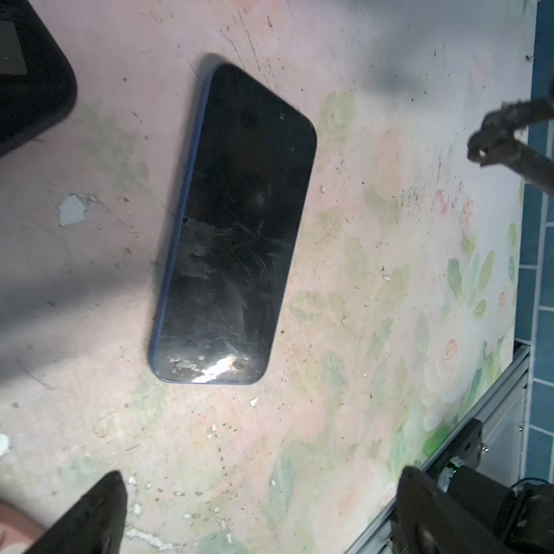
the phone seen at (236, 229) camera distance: 16.4 centimeters.
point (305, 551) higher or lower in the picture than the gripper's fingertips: Lower.
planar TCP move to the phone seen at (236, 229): Left by 1.1 centimeters / up by 4.6 centimeters.
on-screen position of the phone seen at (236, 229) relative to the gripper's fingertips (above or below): Above.
